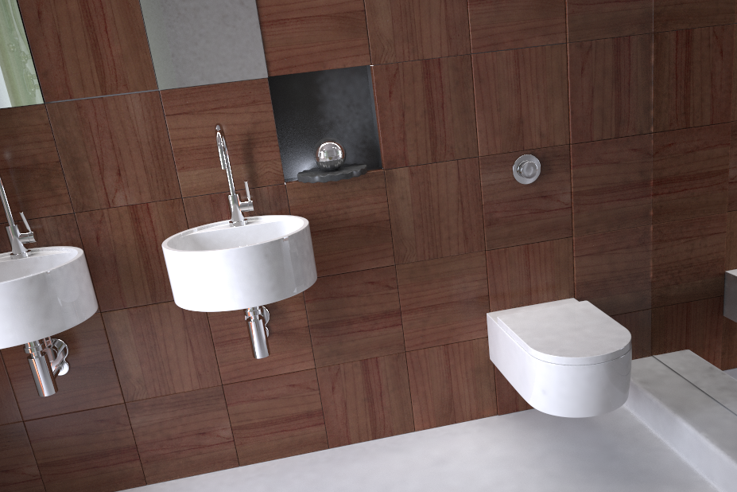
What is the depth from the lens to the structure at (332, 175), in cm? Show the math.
Opposite edges: (297, 176), (366, 171)
Actual size across the view ≈ 21.8 cm
Apparent size = sqrt((366 - 297)^2 + (176 - 171)^2) = 69 px
Focal length ≈ 710 px
Depth = focal length * actual size / apparent size = 710 * 21.8 / 69 = 224.3 cm
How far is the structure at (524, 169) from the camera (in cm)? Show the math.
Opposite edges: (526, 154), (526, 184)
Actual size across the view ≈ 10.0 cm
Apparent size = 184 - 154 = 30 px
Depth = focal length * actual size / apparent size = 710 * 10.0 / 30 = 236.7 cm
